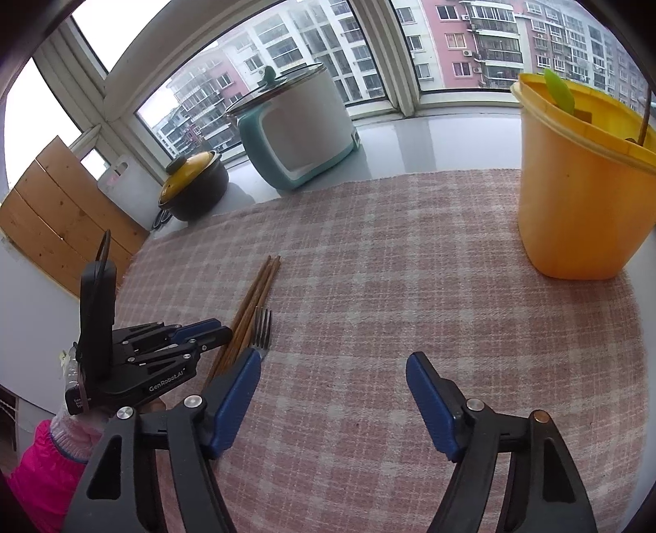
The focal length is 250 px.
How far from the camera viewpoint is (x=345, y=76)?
0.375m

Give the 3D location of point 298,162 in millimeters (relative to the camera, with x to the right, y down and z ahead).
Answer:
(-44, -170, 319)

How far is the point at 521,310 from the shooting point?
0.513 feet

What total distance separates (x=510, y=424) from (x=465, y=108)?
1.649 feet

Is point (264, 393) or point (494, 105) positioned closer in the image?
point (264, 393)

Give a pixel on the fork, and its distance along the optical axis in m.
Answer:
[261,334], 0.236 m

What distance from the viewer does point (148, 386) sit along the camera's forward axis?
134mm

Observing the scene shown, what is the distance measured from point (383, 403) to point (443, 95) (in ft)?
1.699

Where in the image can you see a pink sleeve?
(41, 472)

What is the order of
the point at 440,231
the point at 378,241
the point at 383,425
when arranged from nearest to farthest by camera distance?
the point at 383,425 < the point at 440,231 < the point at 378,241

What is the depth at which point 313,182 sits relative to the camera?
1.146 feet

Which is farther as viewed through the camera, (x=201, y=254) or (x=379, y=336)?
(x=201, y=254)

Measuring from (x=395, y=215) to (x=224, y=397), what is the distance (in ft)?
0.772

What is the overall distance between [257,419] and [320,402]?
0.205ft

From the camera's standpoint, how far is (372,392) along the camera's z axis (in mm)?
174

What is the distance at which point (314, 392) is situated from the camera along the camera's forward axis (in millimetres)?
190

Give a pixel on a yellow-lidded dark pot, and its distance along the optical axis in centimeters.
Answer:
[193, 189], 39.6 centimeters

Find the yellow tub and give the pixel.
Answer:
[574,185]

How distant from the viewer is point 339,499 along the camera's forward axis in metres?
0.135

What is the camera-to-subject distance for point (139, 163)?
519 mm

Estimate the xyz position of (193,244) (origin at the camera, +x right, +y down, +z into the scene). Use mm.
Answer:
(-240, -71, 396)
